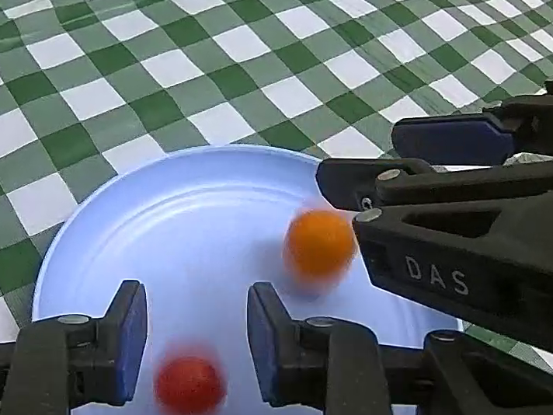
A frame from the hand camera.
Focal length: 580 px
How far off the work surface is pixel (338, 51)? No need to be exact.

~0 inches

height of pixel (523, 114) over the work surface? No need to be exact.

~6 inches

